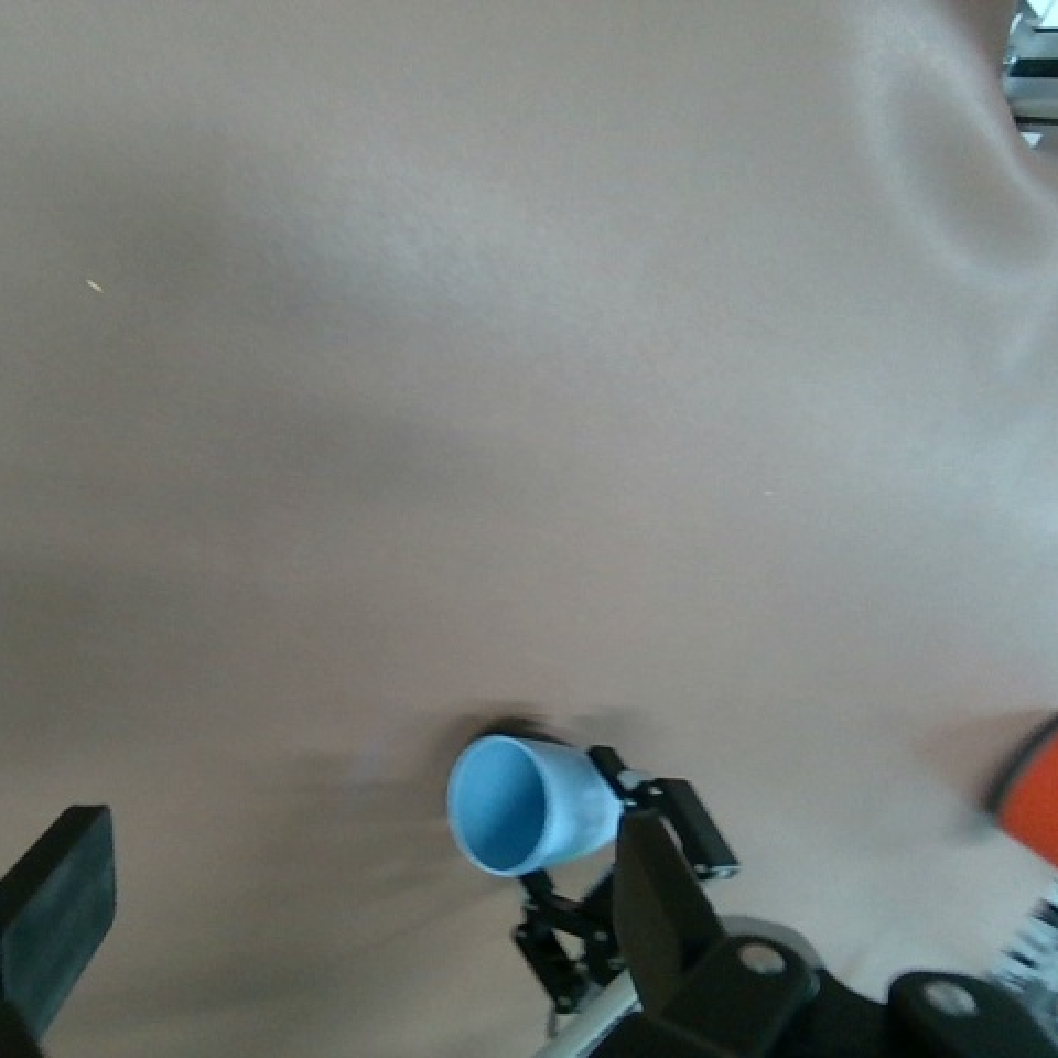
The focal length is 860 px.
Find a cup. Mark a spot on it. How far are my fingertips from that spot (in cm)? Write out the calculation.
Where the fingertips would meet: at (365, 861), depth ≈ 16.4 cm
Cup: at (525, 805), depth ≈ 53.1 cm
Forward = object depth - fingertip depth = 53.1 - 16.4 = 36.7 cm
Right of the fingertips ≈ 7.7 cm
Down from the fingertips ≈ 10.4 cm
Straight-line distance = √(forward² + right² + down²) = √(36.7² + 7.7² + 10.4²) = 38.9 cm
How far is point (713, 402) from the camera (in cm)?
49.5
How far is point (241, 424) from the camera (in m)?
0.366
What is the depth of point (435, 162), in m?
0.355
